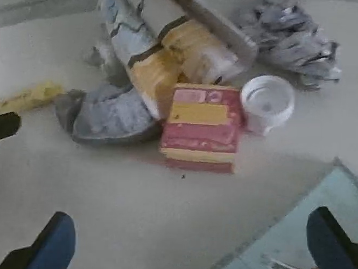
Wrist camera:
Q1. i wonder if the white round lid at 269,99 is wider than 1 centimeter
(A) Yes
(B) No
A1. (A) Yes

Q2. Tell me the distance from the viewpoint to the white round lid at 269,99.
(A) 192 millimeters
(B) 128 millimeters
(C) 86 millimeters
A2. (A) 192 millimeters

